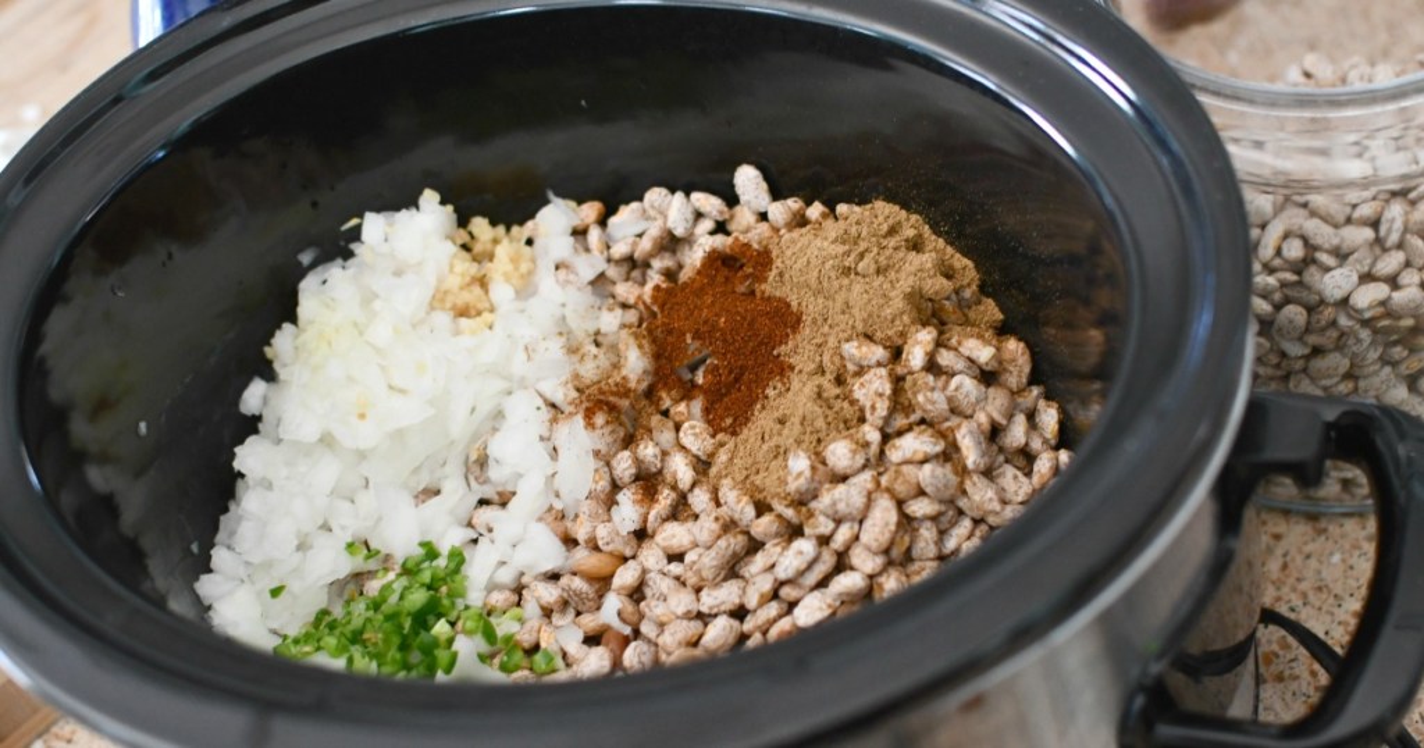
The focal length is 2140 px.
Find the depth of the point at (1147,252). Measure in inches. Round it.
~18 inches
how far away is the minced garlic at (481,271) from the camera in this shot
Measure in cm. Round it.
~59 centimeters
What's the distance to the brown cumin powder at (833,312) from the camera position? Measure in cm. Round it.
~53 centimeters
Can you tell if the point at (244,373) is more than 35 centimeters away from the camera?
yep
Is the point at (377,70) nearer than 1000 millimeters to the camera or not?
yep
